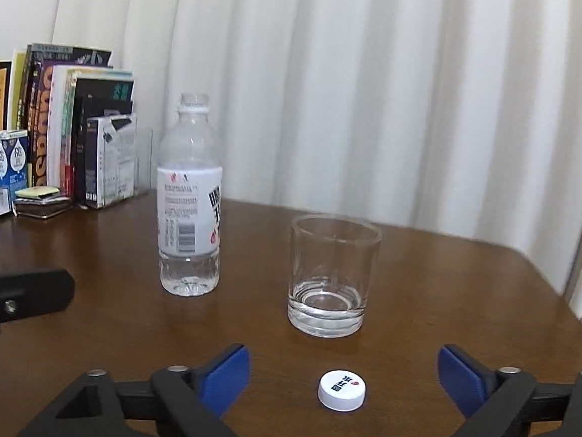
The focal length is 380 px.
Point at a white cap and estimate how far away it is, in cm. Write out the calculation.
Pixel: (342, 390)
Edges: (318, 387), (365, 395)
Apparent span = sqrt((365 - 318)**2 + (395 - 387)**2) = 48 px
Actual span ~ 3.0 cm
Distance = focal length * actual span / apparent span = 380 * 3.0 / 48 = 23.8 cm
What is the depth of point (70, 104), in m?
0.462
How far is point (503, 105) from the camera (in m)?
0.605
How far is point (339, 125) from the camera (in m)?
0.659
